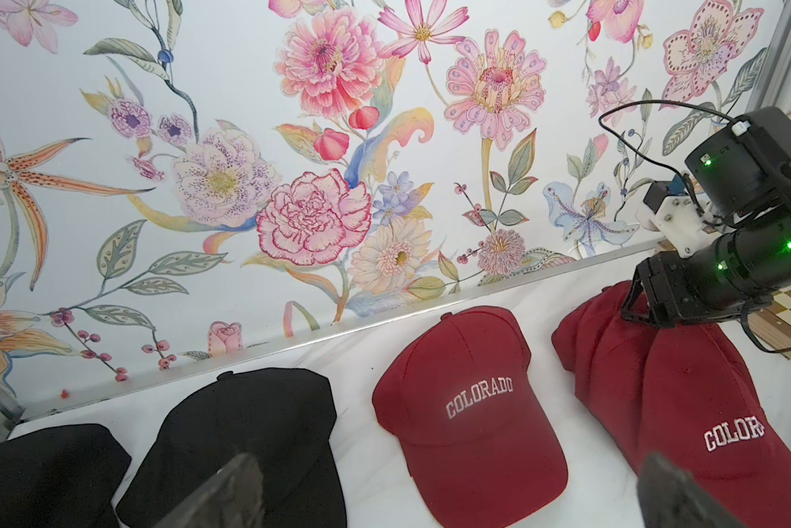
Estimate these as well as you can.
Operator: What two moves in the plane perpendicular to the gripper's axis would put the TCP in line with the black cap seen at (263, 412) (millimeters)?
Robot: left by 183 millimetres, down by 208 millimetres
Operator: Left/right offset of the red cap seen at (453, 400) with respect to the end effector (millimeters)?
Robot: right by 3 millimetres
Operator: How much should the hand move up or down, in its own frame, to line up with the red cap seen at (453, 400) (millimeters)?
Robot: down by 209 millimetres
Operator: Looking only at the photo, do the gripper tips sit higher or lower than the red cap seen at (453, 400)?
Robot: lower
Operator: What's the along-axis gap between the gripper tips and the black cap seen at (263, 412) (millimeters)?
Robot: 211 millimetres
